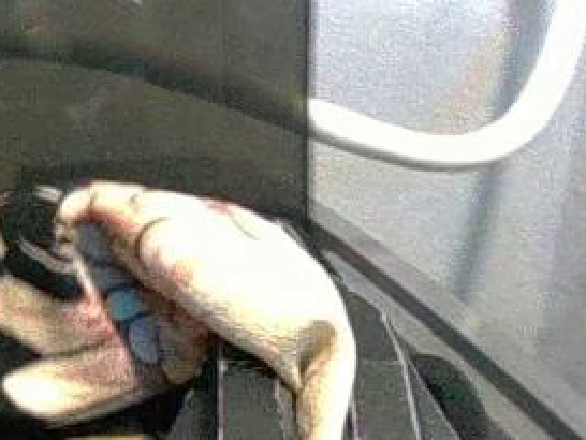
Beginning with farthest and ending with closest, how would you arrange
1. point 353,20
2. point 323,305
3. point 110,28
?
point 353,20
point 110,28
point 323,305

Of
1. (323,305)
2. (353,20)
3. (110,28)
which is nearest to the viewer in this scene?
(323,305)

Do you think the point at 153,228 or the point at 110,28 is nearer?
the point at 153,228

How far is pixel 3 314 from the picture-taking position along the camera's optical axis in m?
0.10

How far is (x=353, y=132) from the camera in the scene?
1.253ft

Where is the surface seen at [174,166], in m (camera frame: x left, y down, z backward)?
(0.049, -0.022, -0.357)

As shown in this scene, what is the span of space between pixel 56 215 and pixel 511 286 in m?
0.62

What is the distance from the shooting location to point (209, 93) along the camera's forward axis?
1.156 ft

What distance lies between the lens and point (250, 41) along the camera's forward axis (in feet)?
1.15

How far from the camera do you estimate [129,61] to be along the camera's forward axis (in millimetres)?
335

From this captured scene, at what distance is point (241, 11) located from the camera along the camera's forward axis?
1.135 ft

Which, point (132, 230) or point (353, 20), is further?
point (353, 20)

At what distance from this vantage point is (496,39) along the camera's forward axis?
23.48 inches

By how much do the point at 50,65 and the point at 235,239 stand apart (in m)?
0.26

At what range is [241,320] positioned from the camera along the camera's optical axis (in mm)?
81

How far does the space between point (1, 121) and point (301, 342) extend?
27.4 cm

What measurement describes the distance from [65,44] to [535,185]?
1.397 feet

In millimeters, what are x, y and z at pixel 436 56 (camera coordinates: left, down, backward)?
(-92, -106, -580)

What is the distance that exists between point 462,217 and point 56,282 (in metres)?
0.56

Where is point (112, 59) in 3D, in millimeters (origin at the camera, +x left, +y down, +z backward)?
(70, -62, -333)

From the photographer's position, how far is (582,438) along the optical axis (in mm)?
264

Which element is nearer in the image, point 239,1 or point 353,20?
point 239,1
